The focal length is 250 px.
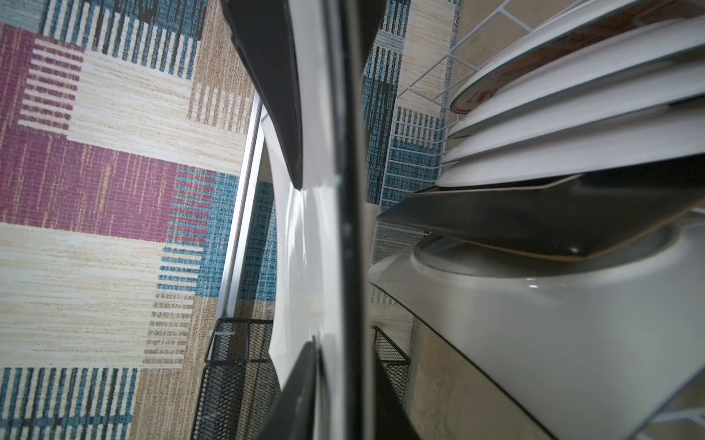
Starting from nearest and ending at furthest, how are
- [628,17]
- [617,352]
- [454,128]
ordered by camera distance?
1. [617,352]
2. [628,17]
3. [454,128]

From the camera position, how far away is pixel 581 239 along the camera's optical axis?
0.097m

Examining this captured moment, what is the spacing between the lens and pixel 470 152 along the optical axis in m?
0.185

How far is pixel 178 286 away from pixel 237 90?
35.1 centimetres

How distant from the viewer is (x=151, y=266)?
424 millimetres

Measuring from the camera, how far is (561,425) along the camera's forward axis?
3.18 inches

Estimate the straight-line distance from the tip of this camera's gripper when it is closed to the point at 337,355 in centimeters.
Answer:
2.2

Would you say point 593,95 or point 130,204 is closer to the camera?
point 593,95

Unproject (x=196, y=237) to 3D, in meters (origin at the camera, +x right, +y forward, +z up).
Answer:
(-0.255, 0.445, -0.041)

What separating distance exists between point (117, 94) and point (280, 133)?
0.485 meters

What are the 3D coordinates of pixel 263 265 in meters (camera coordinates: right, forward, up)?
(-0.147, 0.480, -0.096)

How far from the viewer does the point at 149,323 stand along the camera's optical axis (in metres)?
0.424

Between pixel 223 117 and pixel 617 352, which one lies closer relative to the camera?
pixel 617 352

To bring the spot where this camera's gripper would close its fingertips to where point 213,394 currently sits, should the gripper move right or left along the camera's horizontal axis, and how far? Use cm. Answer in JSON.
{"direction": "left", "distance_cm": 15.3}

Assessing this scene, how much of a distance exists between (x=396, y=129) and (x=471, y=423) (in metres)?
0.496

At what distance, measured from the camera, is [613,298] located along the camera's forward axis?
0.108m

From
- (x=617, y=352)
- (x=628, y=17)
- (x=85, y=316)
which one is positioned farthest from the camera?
(x=85, y=316)

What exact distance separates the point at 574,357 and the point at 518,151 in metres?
0.109

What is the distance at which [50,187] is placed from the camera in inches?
15.16

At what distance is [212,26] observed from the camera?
1.487 ft

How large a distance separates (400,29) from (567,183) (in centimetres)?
55.9

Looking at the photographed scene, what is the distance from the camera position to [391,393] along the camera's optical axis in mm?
68

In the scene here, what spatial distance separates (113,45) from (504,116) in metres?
0.580

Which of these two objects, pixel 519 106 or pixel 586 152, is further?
pixel 519 106

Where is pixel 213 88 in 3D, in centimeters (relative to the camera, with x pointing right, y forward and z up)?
(-23.0, 45.3, 21.3)

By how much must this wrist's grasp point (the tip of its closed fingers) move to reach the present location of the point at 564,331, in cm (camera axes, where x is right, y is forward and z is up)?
(9.6, 1.0, 0.4)

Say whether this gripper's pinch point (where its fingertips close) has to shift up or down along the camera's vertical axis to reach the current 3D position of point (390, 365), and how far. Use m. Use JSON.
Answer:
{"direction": "down", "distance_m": 0.168}
